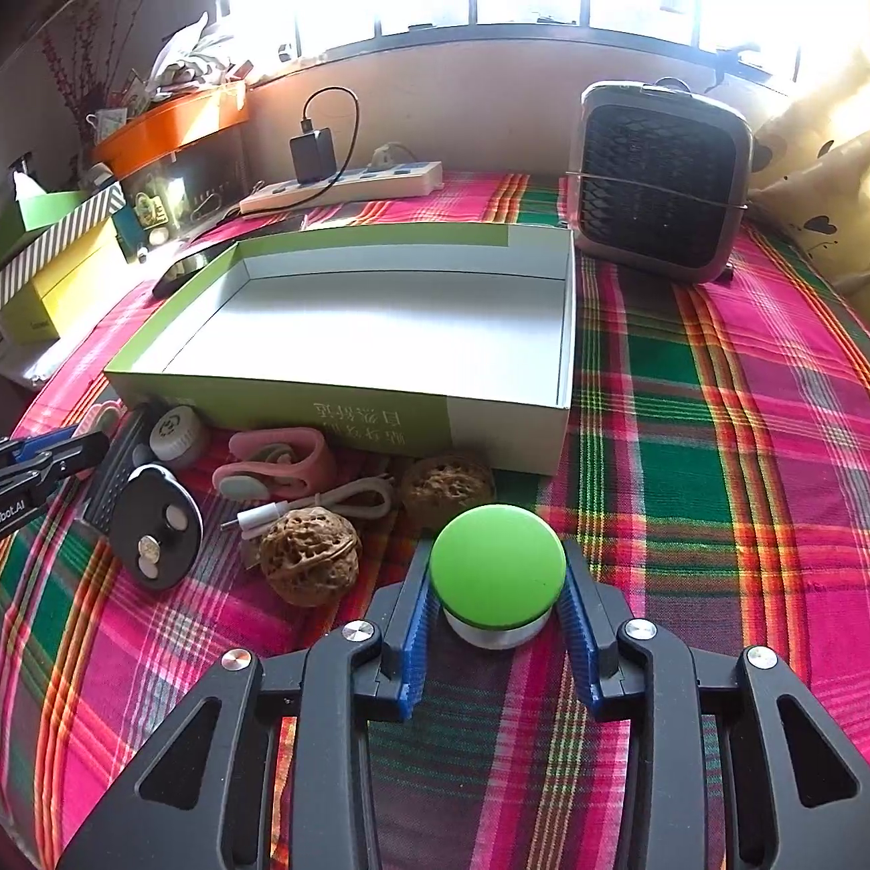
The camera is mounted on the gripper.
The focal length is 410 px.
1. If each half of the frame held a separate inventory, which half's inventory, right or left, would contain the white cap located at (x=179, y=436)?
Left
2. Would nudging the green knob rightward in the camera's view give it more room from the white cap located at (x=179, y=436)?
Yes
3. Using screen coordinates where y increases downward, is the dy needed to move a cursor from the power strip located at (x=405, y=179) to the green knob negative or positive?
Positive
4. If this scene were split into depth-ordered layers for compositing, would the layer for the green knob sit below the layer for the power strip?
No
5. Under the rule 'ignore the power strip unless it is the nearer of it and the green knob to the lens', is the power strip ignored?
Yes
